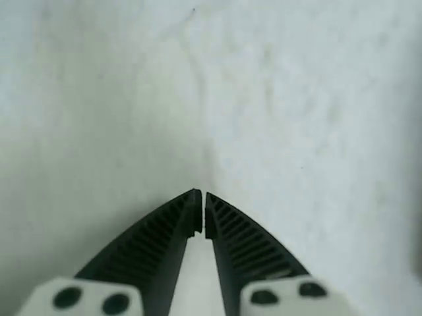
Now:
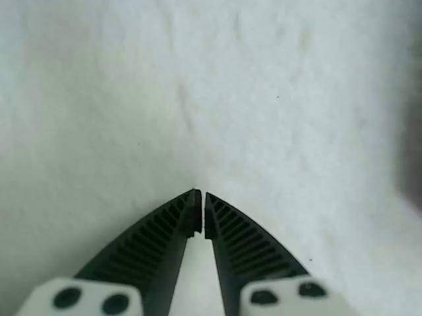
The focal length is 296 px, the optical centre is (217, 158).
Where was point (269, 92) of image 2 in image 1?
[292, 163]
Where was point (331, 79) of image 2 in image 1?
[353, 155]
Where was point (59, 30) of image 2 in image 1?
[95, 85]
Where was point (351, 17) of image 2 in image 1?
[376, 96]
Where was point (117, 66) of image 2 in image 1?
[148, 125]
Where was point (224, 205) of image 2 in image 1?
on the gripper
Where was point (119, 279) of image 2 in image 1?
on the gripper
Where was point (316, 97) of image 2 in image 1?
[337, 172]
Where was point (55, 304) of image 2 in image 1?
on the gripper
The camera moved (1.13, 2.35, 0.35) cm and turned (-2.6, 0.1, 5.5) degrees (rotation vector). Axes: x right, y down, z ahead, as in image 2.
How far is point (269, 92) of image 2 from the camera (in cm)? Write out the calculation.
Same point in image 1: (292, 163)
Lens distortion: small
With the camera's turn undone = (292, 163) rotated by (2.6, -0.1, -5.5) degrees = (291, 142)
Parallax in y = 142 − 92 = 50 px
Pixels from centre = 142 − 158 = -16 px
Depth = (focal length × move down − pixels from centre × move ahead) ÷ parallax = (296 × 2.35 − (-16) × 0.35) ÷ 50 = (695.6 − (-5.6)) ÷ 50 = 701.2 ÷ 50 = 14.0 cm
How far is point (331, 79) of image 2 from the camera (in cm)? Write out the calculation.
Same point in image 1: (353, 155)
Lens distortion: small
With the camera's turn undone = (353, 155) rotated by (2.6, -0.1, -5.5) degrees = (351, 129)
Parallax in y = 129 − 79 = 50 px
Pixels from centre = 129 − 158 = -29 px
Depth = (focal length × move down − pixels from centre × move ahead) ÷ parallax = (296 × 2.35 − (-29) × 0.35) ÷ 50 = (695.6 − (-10.15)) ÷ 50 = 705.75 ÷ 50 = 14.1 cm
